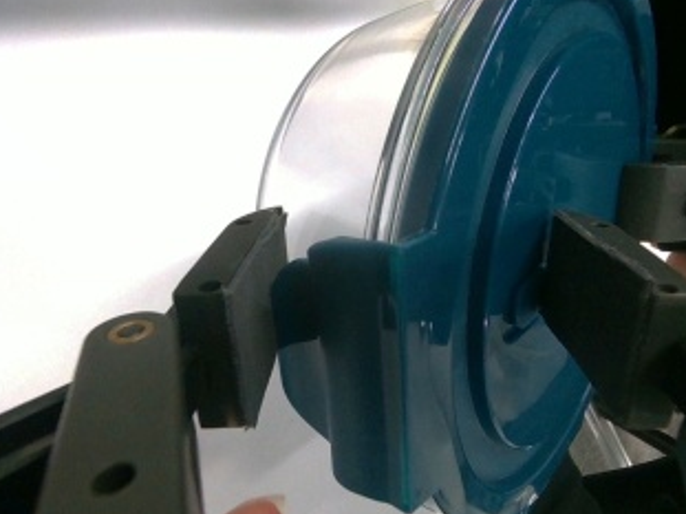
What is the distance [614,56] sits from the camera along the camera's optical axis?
132mm

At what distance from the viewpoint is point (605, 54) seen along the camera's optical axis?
0.126 meters

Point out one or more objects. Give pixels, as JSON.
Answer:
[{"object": "round clear container", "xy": [331, 133]}]

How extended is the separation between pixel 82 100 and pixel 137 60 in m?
0.030

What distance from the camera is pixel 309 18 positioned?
25.9 centimetres

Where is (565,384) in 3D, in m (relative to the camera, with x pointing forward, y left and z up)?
(0.158, -0.077, -0.044)

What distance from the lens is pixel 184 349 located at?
0.253ft

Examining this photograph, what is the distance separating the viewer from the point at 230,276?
79 millimetres

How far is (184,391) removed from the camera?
64 millimetres

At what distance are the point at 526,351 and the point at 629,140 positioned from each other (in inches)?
3.72

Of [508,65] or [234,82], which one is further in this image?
[234,82]

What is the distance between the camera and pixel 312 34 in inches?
10.09

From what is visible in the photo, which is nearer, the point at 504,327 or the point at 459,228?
the point at 459,228

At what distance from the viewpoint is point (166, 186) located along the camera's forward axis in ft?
0.620

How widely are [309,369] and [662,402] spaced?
68 mm

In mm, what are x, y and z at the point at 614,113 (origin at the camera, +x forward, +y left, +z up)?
(146, -87, 46)

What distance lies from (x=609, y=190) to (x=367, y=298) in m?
0.124

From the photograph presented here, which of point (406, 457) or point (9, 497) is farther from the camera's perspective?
point (406, 457)
